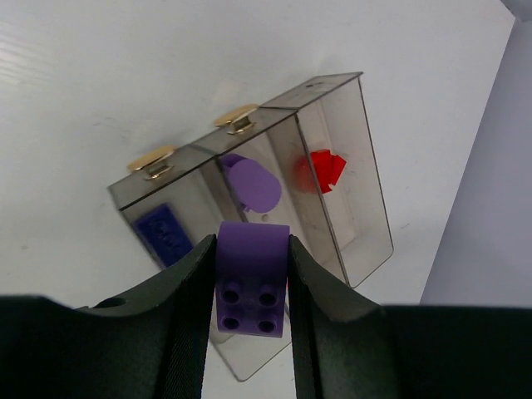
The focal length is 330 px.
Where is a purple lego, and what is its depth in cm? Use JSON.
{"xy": [252, 249], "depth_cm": 11.9}
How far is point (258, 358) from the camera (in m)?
0.335
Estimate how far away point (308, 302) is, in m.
0.075
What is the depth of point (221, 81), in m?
0.286
